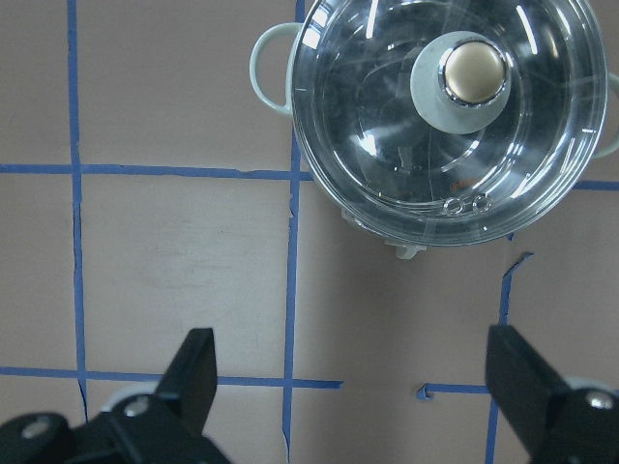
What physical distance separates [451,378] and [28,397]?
497 millimetres

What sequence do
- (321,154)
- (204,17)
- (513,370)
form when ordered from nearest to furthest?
(513,370), (321,154), (204,17)

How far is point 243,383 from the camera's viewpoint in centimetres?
52.7

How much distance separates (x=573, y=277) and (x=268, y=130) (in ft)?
1.232

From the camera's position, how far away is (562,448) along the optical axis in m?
0.079

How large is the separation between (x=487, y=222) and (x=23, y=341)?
20.53 inches

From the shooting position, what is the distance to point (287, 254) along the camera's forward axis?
1.665ft

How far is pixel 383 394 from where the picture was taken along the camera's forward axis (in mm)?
526

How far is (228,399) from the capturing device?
530mm

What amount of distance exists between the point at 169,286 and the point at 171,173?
12.8 centimetres

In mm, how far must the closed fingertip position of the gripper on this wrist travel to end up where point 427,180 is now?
236

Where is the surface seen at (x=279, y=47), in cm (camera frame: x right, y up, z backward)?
(-4.1, 19.4, -48.0)

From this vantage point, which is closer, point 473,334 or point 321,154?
point 321,154

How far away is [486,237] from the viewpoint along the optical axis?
0.350 m

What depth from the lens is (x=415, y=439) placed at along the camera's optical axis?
0.532 metres

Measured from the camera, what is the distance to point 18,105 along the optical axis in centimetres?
48.8

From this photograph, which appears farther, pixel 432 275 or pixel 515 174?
pixel 432 275

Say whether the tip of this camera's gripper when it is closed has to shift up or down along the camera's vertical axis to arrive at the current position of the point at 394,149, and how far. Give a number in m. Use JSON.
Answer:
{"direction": "up", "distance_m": 0.104}

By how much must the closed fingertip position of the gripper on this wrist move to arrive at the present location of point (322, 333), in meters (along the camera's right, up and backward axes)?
(-0.006, -0.080, -0.359)

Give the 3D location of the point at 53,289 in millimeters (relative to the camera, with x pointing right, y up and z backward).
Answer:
(-301, -67, -515)

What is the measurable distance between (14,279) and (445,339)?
1.629 ft

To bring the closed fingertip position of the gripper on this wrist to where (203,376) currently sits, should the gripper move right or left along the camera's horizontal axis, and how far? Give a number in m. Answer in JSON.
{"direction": "left", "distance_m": 0.044}

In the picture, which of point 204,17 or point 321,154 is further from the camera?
point 204,17

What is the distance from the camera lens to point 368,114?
1.187ft

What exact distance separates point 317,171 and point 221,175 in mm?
181

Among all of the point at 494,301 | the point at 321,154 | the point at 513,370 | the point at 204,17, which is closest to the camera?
the point at 513,370

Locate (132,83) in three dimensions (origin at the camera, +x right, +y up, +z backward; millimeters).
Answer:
(-198, 158, -485)
